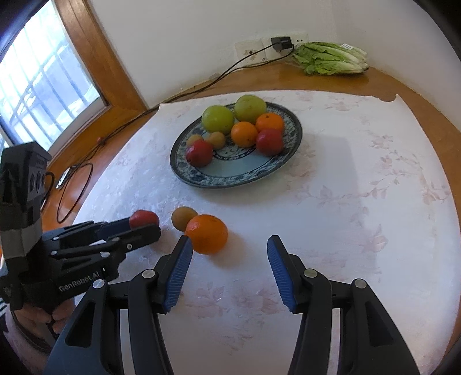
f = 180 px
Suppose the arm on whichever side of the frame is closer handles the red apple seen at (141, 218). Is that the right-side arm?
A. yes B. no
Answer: B
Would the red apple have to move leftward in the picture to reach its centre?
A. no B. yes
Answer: A
